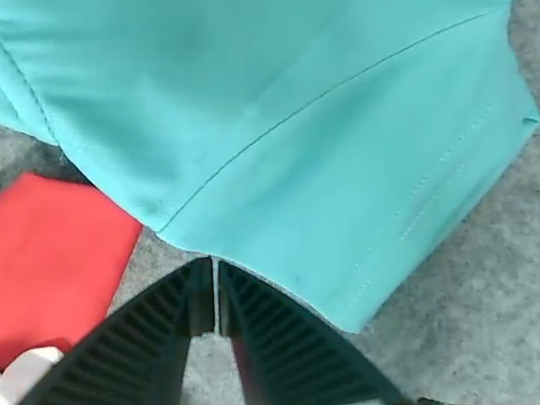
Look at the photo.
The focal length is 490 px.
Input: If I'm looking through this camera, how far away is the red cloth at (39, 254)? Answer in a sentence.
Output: The camera is 18.2 cm from the red cloth at (39, 254).
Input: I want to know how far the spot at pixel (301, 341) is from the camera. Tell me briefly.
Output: Roughly 9.8 cm from the viewpoint.
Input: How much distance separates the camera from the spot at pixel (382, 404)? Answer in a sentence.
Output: It's about 8.0 cm away.
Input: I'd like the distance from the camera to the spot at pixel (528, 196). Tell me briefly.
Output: 20.2 cm from the camera.
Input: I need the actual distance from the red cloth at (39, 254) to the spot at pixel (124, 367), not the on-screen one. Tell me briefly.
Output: Somewhere around 11.0 cm.
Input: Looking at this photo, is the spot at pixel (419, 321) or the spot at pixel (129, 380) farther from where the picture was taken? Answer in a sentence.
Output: The spot at pixel (419, 321) is farther.
